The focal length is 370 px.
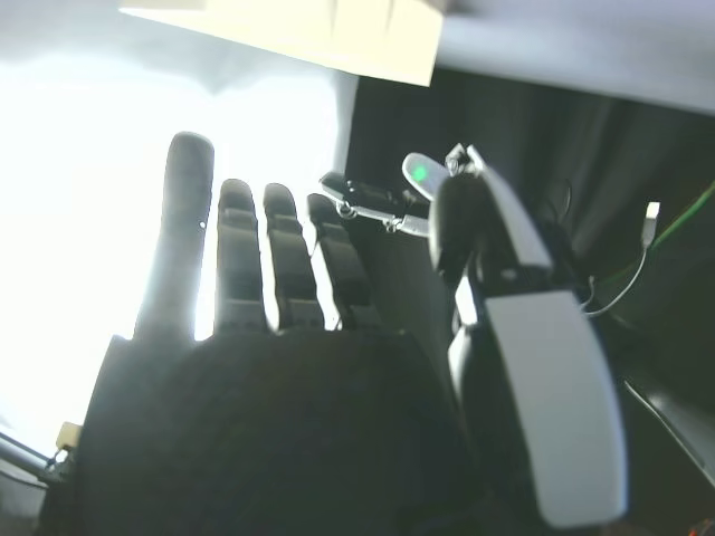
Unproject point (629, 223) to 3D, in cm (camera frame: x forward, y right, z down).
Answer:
(93.5, 66.5, -18.1)

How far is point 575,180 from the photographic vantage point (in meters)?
0.975

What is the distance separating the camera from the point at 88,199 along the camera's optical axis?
0.605 metres

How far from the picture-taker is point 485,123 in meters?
1.058

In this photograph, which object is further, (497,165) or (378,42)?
(497,165)

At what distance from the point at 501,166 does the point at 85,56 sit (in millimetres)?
966

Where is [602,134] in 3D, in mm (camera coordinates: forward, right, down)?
(914, 584, -401)

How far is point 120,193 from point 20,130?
15.3cm

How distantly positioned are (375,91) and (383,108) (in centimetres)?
5.7

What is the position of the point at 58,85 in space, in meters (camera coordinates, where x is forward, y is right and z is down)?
(0.528, -0.459, -0.309)

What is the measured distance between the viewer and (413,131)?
1.135 meters

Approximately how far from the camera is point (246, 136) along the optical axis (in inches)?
30.51

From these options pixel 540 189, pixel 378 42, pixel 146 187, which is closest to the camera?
pixel 378 42

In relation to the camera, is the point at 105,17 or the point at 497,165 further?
the point at 497,165

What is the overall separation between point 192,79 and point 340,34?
436 mm

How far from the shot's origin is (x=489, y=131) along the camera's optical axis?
1.058 m

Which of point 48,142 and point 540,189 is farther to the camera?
point 540,189

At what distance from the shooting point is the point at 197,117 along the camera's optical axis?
688 mm

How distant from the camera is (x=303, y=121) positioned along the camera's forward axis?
0.868m

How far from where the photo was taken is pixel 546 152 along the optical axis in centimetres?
99.3

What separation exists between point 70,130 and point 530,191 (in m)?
1.037

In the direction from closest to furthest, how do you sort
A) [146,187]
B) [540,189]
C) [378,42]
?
1. [378,42]
2. [146,187]
3. [540,189]

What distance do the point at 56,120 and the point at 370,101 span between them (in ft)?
2.668
